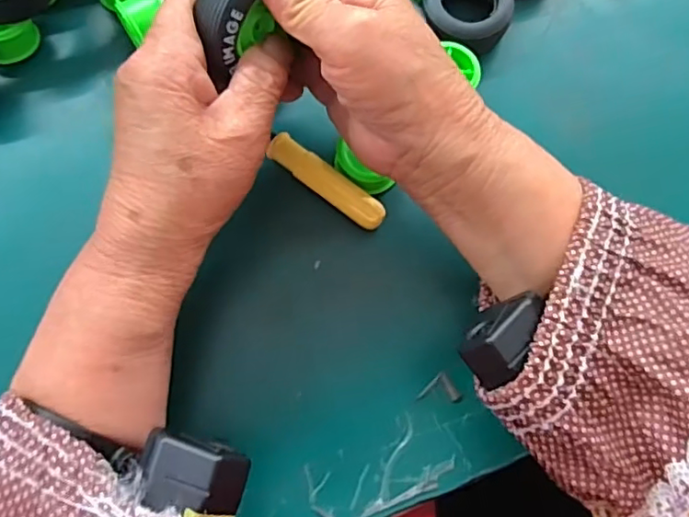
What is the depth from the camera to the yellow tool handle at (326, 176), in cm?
29.6
